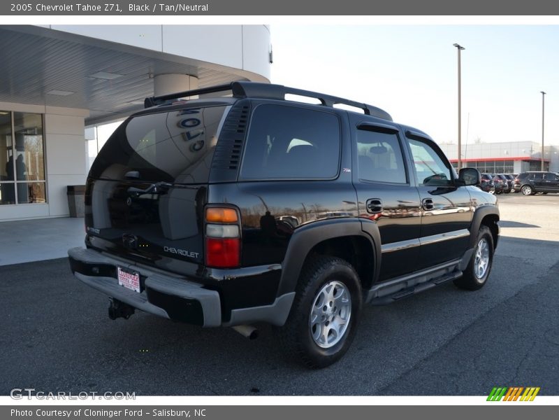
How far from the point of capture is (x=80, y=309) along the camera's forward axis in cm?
487

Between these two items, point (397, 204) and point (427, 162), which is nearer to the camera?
point (397, 204)

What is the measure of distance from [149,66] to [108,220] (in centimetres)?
696

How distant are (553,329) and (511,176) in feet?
104

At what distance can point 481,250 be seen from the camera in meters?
5.86

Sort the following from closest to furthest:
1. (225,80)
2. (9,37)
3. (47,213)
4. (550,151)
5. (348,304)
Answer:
(348,304) < (9,37) < (225,80) < (47,213) < (550,151)

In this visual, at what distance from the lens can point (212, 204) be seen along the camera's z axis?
2.81 m

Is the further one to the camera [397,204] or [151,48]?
[151,48]

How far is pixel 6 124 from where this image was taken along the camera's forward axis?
13695mm

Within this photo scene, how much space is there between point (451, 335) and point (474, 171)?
2020 millimetres

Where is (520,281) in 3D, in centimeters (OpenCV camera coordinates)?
(336, 99, 627)

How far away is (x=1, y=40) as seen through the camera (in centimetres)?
789

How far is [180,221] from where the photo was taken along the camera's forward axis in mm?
2967

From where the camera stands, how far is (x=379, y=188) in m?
3.93

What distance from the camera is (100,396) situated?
3023mm

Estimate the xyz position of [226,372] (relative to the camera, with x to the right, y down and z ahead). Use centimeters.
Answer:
(-39, 121, 337)

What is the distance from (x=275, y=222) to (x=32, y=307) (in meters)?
3.44

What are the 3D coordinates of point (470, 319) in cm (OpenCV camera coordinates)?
(196, 112, 463)

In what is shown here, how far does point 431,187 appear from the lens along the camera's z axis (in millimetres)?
4684

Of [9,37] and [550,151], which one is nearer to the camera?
[9,37]

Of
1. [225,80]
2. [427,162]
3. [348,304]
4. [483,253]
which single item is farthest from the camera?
[225,80]

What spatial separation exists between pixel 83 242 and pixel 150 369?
6.63m

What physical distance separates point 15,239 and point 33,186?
508cm
